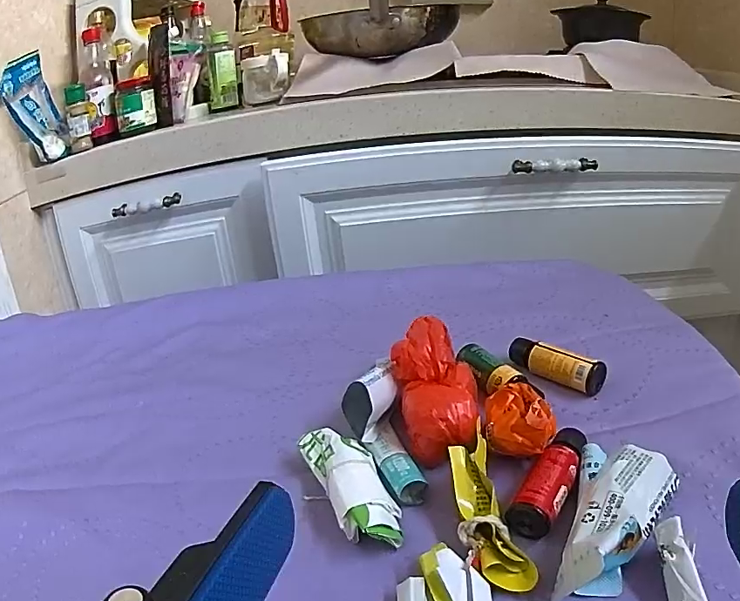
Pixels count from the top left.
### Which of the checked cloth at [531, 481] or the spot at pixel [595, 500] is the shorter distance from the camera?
I can't tell, because I don't see any checked cloth.

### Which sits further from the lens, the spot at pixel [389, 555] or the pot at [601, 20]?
The pot at [601, 20].

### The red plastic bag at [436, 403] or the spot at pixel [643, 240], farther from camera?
The spot at pixel [643, 240].

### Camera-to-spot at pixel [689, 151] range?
66.2 cm.

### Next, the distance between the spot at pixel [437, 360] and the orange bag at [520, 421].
6.7 cm.

